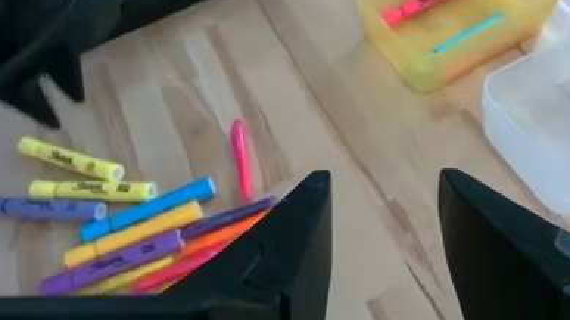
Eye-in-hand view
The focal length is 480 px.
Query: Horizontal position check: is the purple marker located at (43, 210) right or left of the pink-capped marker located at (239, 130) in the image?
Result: Left
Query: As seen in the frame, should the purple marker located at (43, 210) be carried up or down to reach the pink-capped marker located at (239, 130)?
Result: Up
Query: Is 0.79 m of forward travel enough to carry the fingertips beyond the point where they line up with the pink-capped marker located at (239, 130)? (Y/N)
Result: Y
